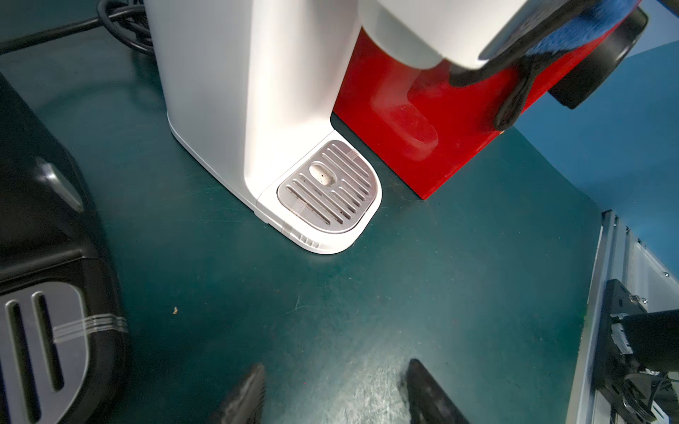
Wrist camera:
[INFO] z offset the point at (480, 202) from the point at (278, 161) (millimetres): 120
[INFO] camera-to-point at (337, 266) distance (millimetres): 201
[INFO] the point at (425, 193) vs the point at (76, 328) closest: point at (76, 328)
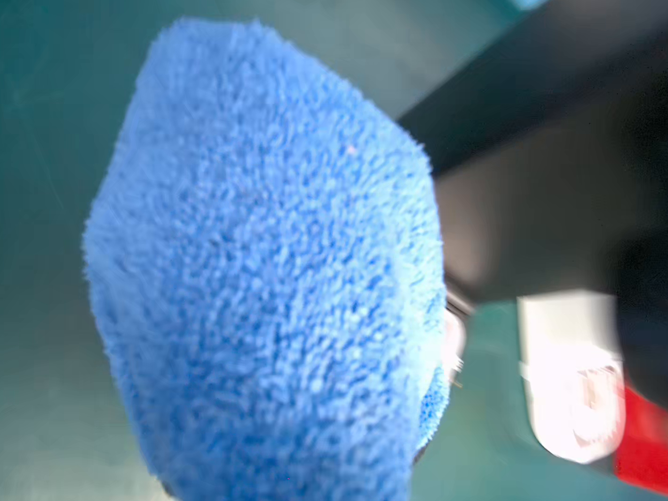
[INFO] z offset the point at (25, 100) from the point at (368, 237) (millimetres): 88
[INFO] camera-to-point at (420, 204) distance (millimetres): 67
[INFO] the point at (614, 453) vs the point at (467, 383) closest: point at (467, 383)
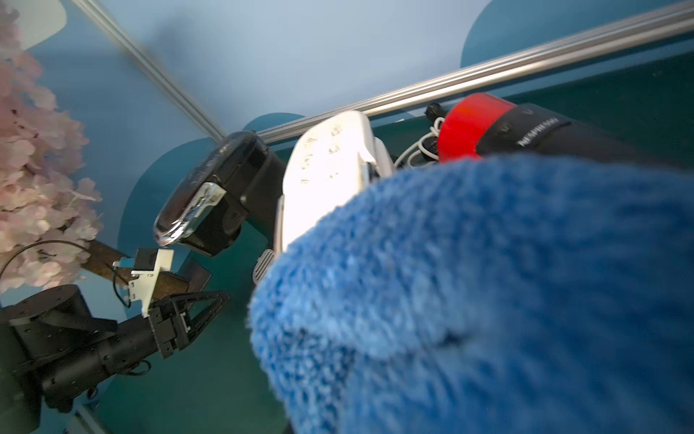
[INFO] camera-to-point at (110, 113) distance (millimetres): 638
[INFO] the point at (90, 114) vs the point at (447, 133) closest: point at (447, 133)
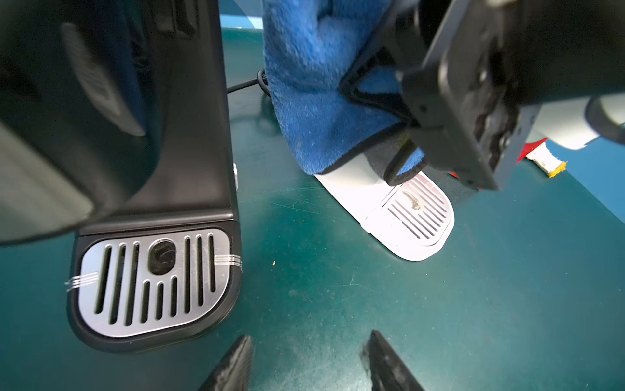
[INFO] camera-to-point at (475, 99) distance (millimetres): 62
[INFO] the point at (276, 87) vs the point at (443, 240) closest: point at (276, 87)
